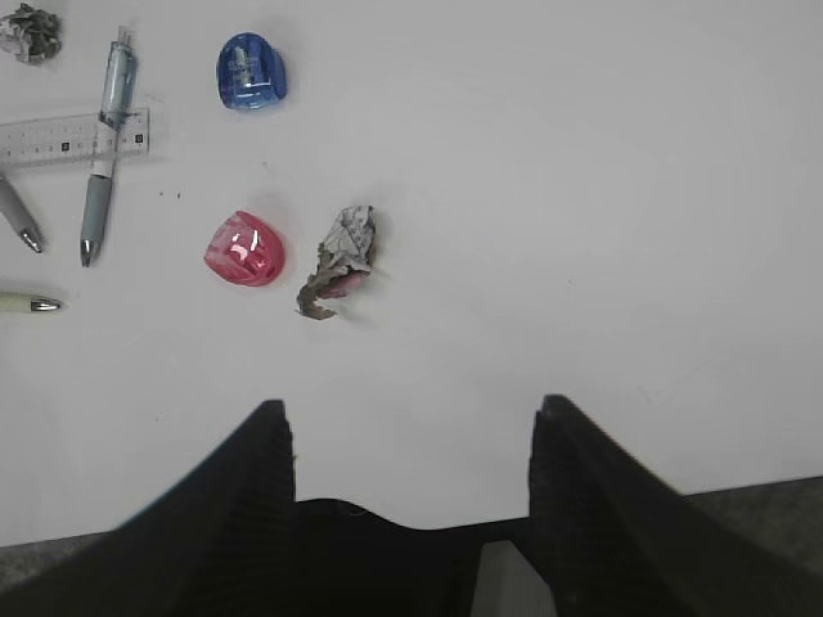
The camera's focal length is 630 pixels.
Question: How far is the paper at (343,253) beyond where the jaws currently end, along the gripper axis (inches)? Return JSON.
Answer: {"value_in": 8.6}

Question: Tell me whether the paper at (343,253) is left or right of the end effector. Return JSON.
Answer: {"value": "left"}

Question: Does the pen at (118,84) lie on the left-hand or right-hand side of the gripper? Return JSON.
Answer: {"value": "left"}

